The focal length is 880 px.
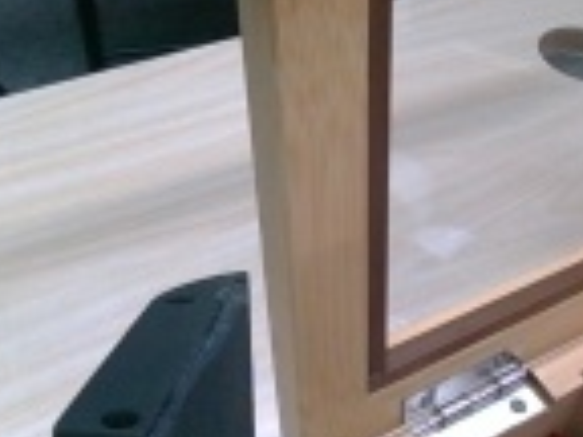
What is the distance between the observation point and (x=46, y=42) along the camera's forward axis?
1502 millimetres

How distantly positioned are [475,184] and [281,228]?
58 millimetres

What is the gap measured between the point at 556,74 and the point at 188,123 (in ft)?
0.758

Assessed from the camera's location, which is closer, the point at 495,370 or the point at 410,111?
the point at 410,111

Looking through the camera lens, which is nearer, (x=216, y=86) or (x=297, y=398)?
(x=297, y=398)

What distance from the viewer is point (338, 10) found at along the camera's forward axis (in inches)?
5.74

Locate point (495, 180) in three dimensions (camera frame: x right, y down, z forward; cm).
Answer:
(4.9, -0.9, 20.5)

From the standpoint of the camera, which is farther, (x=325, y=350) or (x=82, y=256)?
(x=82, y=256)

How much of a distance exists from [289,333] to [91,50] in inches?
40.93

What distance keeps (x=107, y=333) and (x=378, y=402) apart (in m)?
0.145

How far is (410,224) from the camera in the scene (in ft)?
0.636

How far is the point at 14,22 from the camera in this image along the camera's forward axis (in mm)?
1536

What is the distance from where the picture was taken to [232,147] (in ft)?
1.305

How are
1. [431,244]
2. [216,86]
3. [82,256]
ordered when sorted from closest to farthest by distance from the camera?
[431,244] < [82,256] < [216,86]

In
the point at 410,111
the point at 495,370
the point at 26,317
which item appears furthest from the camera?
the point at 26,317

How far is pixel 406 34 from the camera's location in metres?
0.169

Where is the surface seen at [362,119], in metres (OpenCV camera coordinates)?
(0.013, -0.017, 0.157)

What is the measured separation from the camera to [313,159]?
0.516ft

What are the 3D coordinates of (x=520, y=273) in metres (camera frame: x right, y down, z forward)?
(0.059, 0.014, 0.221)

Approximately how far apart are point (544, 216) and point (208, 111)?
8.88 inches

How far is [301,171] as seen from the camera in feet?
0.517

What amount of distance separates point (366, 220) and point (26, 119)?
27.0cm

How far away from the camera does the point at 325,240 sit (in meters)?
0.169
